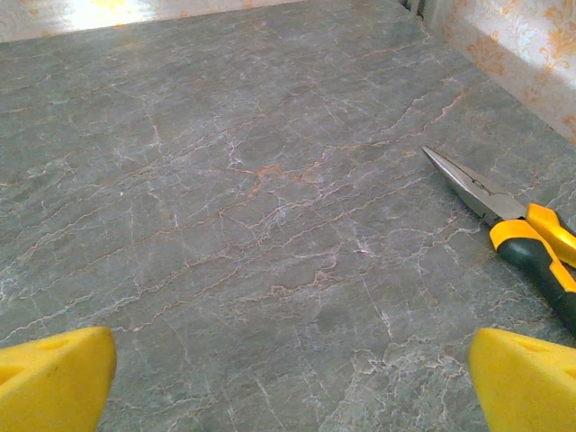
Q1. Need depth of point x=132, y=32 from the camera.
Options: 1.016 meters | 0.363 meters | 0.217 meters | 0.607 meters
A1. 0.363 meters

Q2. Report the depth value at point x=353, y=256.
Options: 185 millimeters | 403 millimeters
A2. 185 millimeters

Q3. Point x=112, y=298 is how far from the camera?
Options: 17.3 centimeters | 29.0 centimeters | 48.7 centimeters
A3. 17.3 centimeters

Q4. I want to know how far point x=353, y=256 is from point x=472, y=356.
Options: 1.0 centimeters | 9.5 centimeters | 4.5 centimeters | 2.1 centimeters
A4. 9.5 centimeters

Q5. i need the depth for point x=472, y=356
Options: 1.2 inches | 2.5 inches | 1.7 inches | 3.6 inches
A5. 3.6 inches

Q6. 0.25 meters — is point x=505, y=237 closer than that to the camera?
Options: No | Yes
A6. Yes

